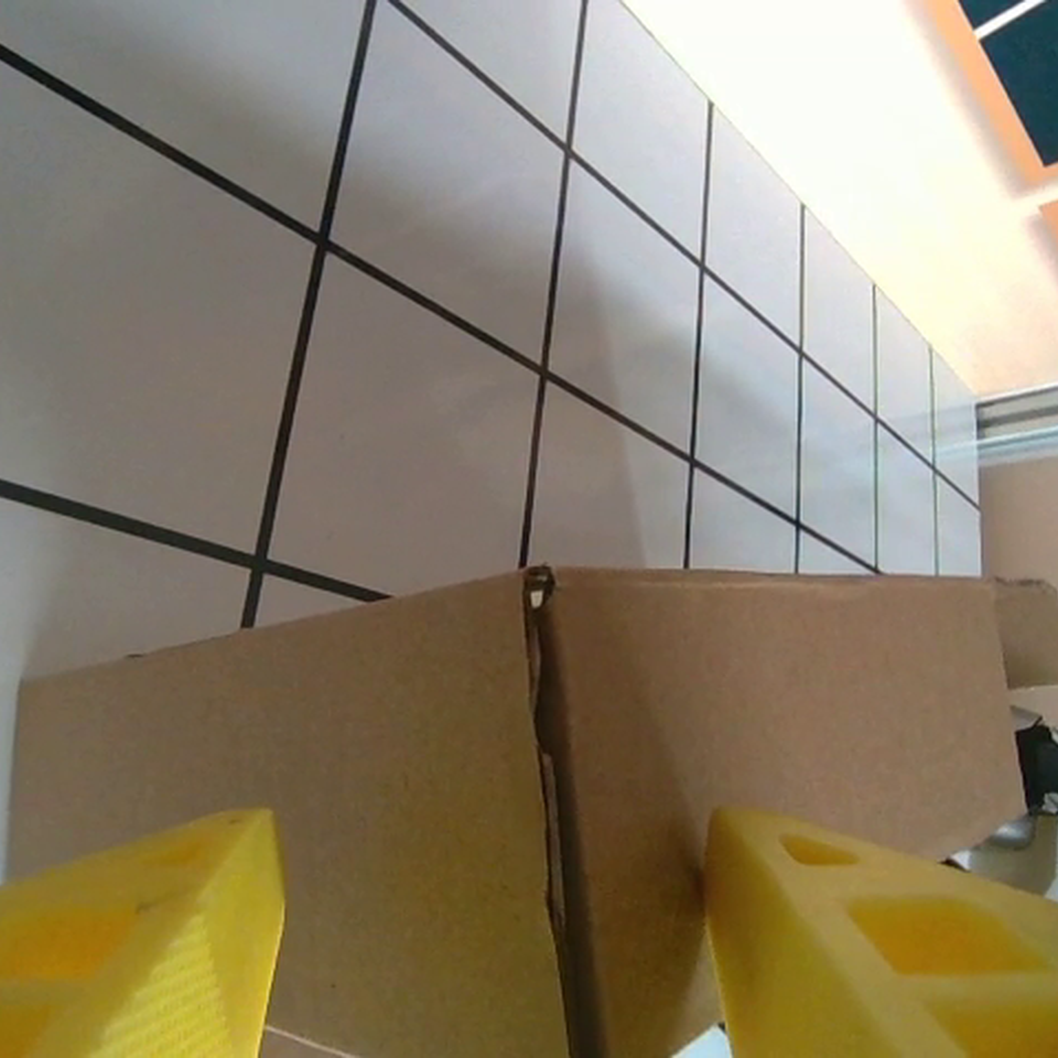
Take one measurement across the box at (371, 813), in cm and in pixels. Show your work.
Real span ≈ 20.1 cm
Edge pixels: (12, 813), (1021, 813)
Span in the image = 1021 - 12 = 1009 px
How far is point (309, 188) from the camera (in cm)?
26.0
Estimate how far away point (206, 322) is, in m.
0.23
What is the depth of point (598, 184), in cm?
36.4
